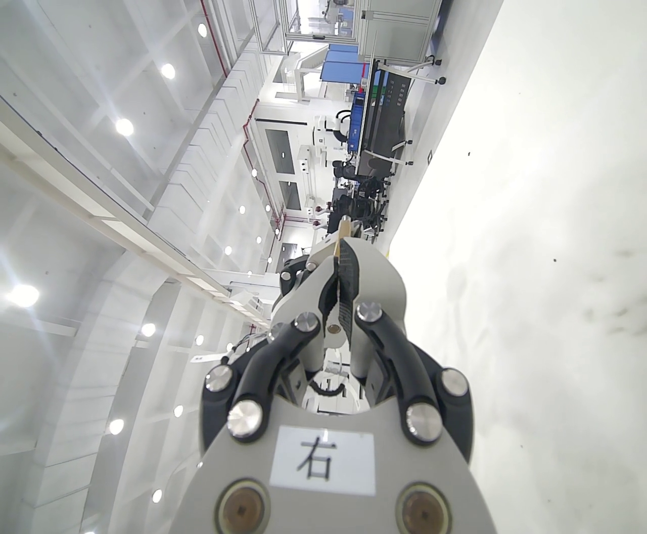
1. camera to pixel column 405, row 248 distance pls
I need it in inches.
About 20.8 inches from the camera.
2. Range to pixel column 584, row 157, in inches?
5.4 inches from the camera.
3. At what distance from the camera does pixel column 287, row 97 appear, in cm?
558.0 centimeters.
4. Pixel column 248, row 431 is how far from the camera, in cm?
Pixel column 248, row 431 sits about 5.3 centimeters away.
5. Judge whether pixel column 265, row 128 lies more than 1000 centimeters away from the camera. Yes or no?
No.
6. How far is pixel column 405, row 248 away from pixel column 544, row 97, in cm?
37.2 centimeters
